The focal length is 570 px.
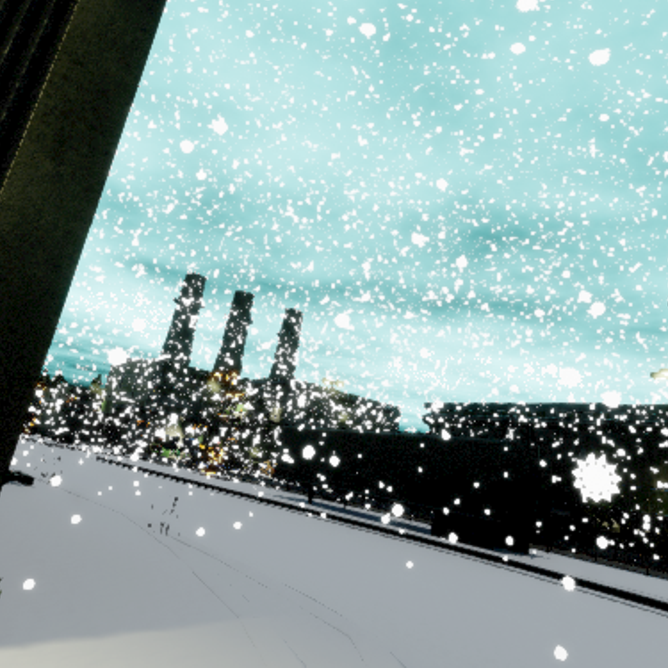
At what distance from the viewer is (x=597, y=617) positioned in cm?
1205

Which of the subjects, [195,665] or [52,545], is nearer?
[195,665]

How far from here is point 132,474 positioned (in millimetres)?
34007

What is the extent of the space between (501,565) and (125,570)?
13.7 meters

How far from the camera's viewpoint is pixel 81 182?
4.71 meters

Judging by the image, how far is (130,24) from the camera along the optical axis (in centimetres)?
504

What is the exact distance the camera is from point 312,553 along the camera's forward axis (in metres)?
14.3

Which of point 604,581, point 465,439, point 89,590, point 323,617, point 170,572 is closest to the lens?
point 89,590

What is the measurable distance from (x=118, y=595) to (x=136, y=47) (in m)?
5.47

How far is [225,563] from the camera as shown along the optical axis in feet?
30.1

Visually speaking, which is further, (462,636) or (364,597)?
(364,597)

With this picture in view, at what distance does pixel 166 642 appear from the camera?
5.07 m

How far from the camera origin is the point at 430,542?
20968 millimetres

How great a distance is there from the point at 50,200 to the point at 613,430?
4993cm

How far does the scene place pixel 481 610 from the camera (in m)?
10.6

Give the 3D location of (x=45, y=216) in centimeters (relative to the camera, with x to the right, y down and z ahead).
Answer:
(-233, -98, 452)

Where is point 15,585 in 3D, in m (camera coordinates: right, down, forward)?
(-3.13, 2.40, 5.97)

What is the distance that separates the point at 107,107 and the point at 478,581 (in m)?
13.3

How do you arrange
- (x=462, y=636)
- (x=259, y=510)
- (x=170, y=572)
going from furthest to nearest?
(x=259, y=510), (x=462, y=636), (x=170, y=572)

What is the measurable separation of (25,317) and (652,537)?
39.3m

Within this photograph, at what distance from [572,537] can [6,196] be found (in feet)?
115

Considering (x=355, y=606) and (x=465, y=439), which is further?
(x=465, y=439)

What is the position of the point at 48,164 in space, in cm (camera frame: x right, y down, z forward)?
(-234, -142, 456)
